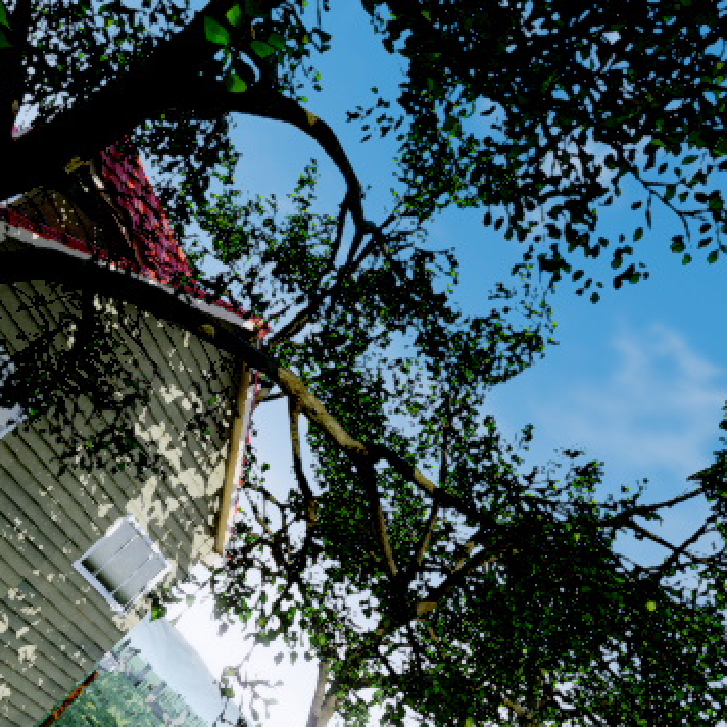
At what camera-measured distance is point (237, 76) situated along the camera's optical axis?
3.53 meters

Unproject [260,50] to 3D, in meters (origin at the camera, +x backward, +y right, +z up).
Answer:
(-3.71, -0.60, 1.70)

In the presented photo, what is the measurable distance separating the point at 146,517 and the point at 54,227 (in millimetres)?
5645

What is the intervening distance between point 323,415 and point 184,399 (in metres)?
6.94

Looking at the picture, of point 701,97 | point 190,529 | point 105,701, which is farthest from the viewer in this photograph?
point 105,701

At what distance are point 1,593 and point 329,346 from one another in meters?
7.00

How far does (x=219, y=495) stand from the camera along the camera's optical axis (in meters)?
13.3

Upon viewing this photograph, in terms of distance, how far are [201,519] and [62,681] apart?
13.6ft

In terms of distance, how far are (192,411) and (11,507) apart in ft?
12.1

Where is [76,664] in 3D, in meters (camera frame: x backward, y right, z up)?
(-11.69, -5.68, -5.98)

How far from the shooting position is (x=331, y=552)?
6.71m

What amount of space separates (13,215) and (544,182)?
22.0 ft

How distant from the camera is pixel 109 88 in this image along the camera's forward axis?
471cm

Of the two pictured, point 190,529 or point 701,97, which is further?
point 190,529

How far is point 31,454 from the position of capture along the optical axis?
9.72 m

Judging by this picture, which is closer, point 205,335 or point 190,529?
point 205,335

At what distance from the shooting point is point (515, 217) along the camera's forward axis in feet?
20.1

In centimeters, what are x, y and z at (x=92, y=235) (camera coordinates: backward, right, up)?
(-999, -433, 200)

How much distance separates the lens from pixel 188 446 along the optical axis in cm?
1223

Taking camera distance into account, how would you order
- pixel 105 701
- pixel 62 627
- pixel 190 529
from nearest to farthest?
pixel 62 627 < pixel 190 529 < pixel 105 701

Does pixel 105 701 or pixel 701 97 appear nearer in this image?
pixel 701 97

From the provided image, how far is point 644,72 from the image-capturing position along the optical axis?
3.81m

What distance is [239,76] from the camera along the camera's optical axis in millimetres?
3639
